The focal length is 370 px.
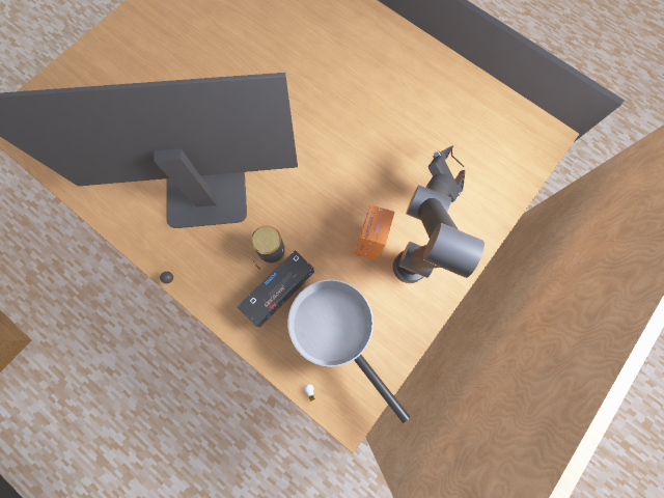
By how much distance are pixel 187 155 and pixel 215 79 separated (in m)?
0.256

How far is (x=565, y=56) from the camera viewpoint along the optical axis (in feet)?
7.245

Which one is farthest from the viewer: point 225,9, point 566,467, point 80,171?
point 225,9

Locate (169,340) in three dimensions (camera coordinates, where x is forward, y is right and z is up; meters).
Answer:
(1.752, -0.766, -0.433)

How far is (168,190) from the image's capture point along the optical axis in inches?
41.12

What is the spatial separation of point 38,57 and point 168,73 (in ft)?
5.230

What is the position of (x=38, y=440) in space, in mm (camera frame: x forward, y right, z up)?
(1634, -1291, -843)

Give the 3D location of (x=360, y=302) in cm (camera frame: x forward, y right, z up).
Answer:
(95.4, 7.3, -13.7)

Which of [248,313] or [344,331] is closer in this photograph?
[248,313]

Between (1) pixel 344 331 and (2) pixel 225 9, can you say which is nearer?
(1) pixel 344 331

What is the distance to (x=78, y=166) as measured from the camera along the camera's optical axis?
2.657ft

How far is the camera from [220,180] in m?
1.056

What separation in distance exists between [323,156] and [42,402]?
1703 millimetres

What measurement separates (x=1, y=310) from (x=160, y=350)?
786 millimetres

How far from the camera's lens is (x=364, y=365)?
841mm

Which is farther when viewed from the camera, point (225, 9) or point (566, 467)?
point (225, 9)

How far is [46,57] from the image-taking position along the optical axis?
6.904 feet

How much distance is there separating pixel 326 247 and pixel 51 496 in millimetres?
1682

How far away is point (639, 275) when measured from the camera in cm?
63.3

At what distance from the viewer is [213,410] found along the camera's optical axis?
1684 millimetres

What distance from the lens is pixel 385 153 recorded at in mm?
1103

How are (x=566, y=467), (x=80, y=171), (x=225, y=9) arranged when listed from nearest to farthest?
1. (x=566, y=467)
2. (x=80, y=171)
3. (x=225, y=9)

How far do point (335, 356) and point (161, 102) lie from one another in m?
0.686
